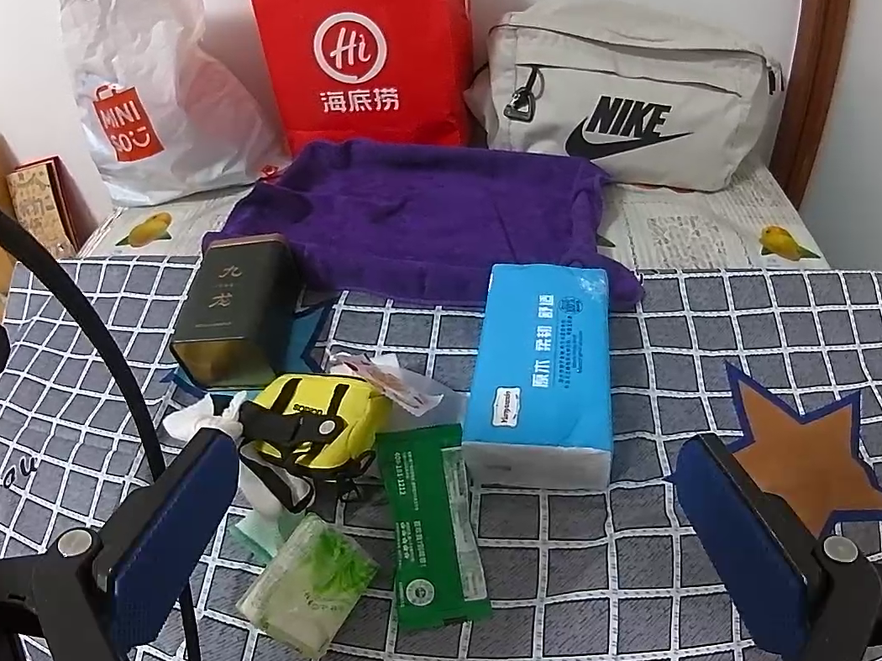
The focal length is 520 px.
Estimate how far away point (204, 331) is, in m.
0.350
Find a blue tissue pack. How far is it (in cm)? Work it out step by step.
Location: (538, 406)
Edges: (474, 375), (609, 378)
Span in pixels = √((609 - 474)² + (378 - 375)²) = 135 px
Actual span ≈ 8.4 cm
Depth = focal length × actual span / span in pixels = 520 × 8.4 / 135 = 32.4 cm
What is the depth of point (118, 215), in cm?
60.0
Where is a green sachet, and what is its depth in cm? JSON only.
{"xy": [440, 576], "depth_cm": 26.6}
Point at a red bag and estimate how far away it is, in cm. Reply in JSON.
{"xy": [365, 23], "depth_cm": 49.4}
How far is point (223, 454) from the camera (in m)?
0.096
